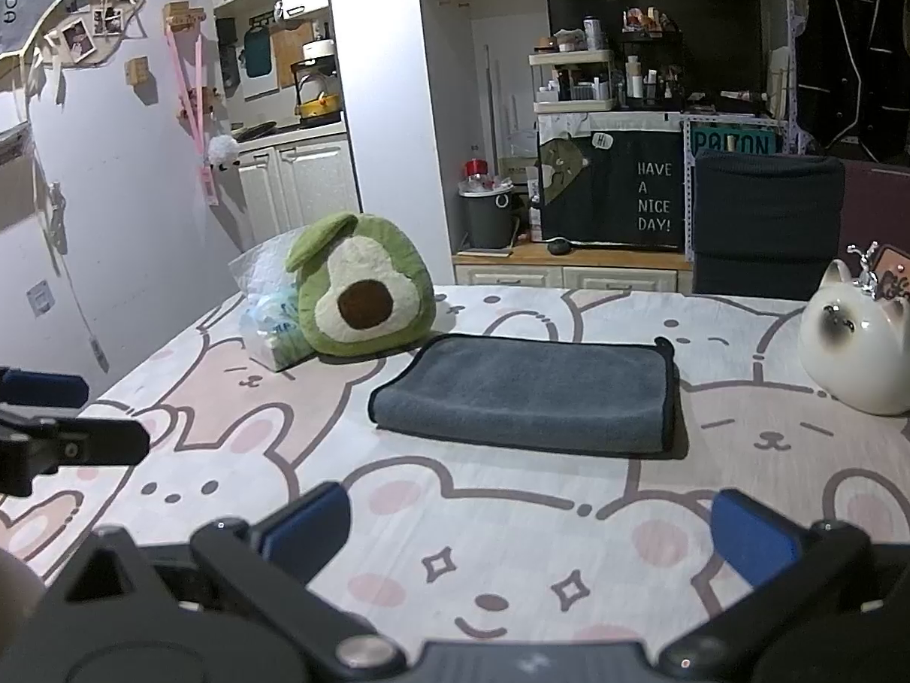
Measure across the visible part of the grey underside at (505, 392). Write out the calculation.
Actual span: about 28.5 cm
Endpoints: (388, 385), (665, 402)
Apparent span = sqrt((665 - 388)^2 + (402 - 385)^2) = 278 px
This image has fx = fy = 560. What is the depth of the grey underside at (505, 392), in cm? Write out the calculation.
Distance from the camera = focal length * actual span / apparent span = 560 * 28.5 / 278 = 57.4 cm
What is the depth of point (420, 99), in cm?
212.1
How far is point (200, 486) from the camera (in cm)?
49.0
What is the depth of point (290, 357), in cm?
68.1
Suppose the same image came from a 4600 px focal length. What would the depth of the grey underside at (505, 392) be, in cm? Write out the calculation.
Distance from the camera = focal length * actual span / apparent span = 4600 * 28.5 / 278 = 471.6 cm
